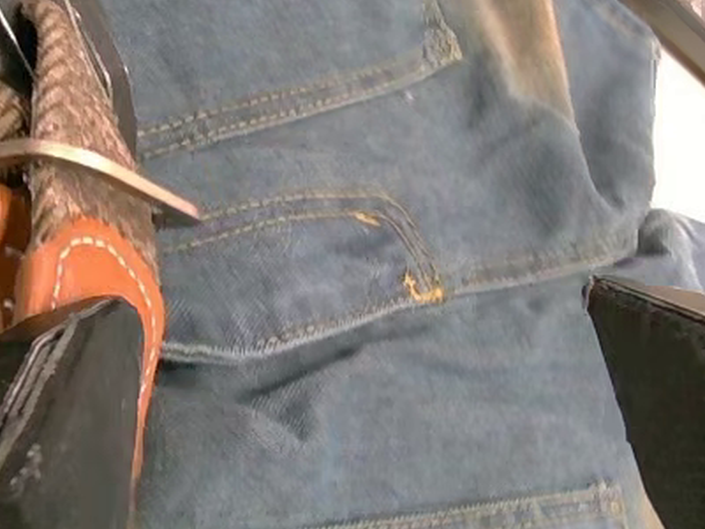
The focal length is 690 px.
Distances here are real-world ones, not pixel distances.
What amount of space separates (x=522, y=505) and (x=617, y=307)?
0.138 m

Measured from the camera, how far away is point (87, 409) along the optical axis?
71 mm

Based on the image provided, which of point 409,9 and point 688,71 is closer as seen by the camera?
point 409,9

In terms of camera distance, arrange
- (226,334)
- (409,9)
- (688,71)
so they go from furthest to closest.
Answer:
(688,71) > (409,9) > (226,334)

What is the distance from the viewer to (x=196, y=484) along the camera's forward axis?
16.0 cm

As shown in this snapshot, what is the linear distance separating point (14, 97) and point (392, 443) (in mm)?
133

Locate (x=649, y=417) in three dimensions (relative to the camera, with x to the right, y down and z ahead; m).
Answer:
(0.037, 0.019, 0.088)

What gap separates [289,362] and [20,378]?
12.3 centimetres

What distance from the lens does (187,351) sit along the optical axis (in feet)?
0.544

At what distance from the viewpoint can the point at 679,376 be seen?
0.080 m

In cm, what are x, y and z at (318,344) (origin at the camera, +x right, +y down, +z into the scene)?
(-1.0, 2.2, 19.3)

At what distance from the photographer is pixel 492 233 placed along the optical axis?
0.253 metres

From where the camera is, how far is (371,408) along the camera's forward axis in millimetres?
196

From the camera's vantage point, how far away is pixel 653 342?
0.284 feet

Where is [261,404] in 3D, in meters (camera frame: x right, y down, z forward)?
(-0.023, 0.036, 0.177)

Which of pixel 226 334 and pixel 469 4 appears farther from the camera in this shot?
pixel 469 4

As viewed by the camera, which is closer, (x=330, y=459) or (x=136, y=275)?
(x=136, y=275)

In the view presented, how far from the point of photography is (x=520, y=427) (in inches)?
8.91

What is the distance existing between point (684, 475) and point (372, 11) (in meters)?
0.218

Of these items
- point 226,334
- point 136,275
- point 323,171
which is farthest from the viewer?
point 323,171

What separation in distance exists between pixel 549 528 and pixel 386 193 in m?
0.118

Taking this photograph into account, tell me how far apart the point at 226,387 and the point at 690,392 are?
0.119 metres

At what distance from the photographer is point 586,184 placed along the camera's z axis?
0.916 ft
